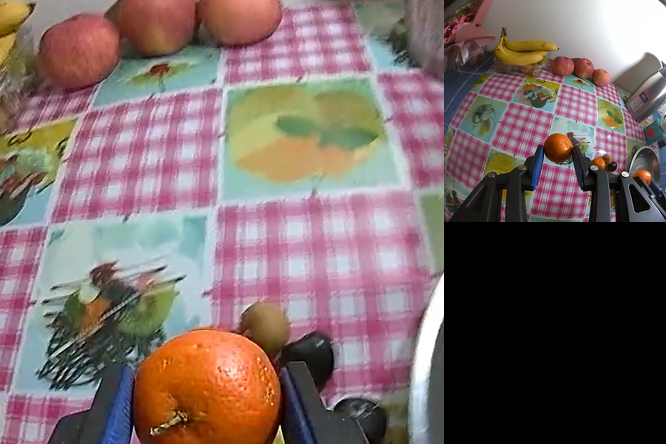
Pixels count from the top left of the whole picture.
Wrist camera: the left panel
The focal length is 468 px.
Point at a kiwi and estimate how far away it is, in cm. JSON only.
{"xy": [265, 324], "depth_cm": 22.4}
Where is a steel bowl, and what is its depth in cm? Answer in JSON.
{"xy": [440, 333], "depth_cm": 18.9}
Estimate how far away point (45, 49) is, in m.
0.391
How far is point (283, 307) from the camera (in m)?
0.251
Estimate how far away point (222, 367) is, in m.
0.106
